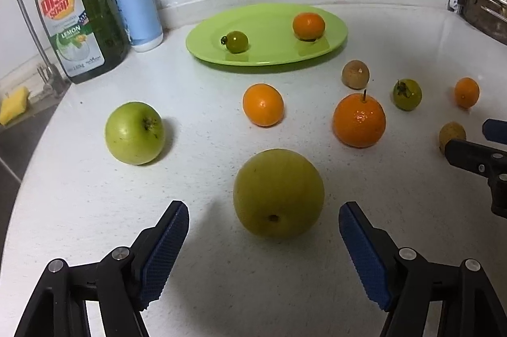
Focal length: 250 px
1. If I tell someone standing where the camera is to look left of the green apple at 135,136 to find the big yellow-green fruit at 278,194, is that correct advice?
no
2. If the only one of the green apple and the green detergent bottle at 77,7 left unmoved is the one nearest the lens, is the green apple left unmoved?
yes
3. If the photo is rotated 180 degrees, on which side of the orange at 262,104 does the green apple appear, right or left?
right
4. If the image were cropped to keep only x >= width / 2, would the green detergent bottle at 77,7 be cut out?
yes
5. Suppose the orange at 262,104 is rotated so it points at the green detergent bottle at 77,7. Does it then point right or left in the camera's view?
left
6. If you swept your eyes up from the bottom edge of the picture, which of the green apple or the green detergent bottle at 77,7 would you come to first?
the green apple
